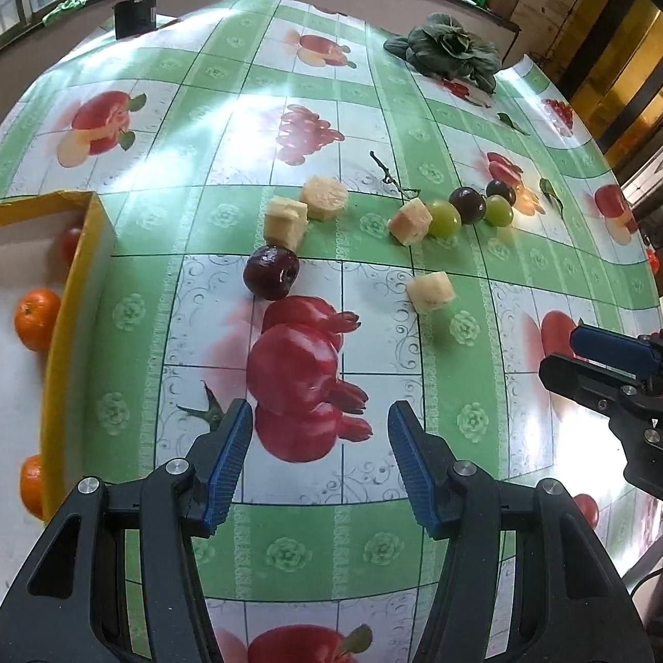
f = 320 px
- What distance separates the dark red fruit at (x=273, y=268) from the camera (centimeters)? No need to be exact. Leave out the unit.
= 15
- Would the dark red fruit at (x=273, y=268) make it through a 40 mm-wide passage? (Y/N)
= Y.
